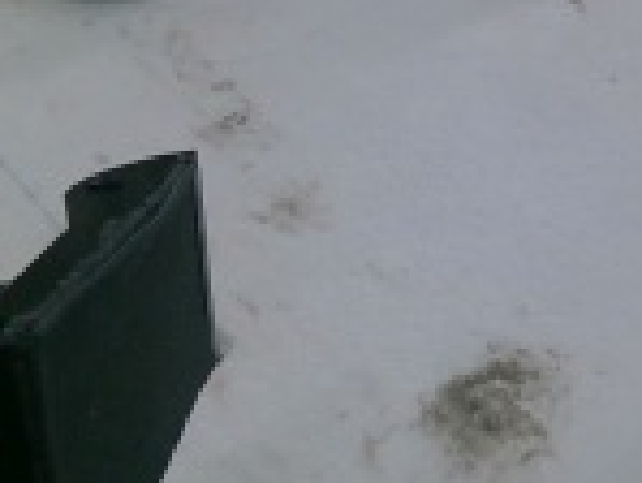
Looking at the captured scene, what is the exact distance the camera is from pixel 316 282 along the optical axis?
0.722 feet

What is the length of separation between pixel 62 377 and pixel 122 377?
0.011 meters

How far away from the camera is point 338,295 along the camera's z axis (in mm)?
217

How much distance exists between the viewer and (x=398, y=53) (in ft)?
0.919

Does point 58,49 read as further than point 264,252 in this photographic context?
Yes

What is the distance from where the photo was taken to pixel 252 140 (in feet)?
0.841

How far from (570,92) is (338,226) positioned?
0.273ft

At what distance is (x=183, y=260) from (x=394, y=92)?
17.6cm

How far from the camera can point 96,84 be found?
0.280 m

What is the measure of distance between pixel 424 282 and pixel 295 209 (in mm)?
40

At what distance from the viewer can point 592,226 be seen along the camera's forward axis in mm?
225

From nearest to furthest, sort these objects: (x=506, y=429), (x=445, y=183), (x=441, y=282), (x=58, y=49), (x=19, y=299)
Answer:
(x=19, y=299)
(x=506, y=429)
(x=441, y=282)
(x=445, y=183)
(x=58, y=49)

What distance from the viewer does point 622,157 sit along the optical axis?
241 mm

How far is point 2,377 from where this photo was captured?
7.3 centimetres

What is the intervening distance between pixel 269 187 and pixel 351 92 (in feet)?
0.143

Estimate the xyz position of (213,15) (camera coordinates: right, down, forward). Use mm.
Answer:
(-33, -72, 301)

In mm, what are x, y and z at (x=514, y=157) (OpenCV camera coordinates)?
(52, -22, 244)

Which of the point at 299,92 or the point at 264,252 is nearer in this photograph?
the point at 264,252

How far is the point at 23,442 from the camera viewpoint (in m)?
0.075

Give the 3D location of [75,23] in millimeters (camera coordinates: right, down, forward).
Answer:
(-74, -68, 301)

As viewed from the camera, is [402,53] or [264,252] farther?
[402,53]

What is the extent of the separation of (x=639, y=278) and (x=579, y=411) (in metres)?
0.041

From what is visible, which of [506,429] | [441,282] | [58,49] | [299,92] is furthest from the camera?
[58,49]
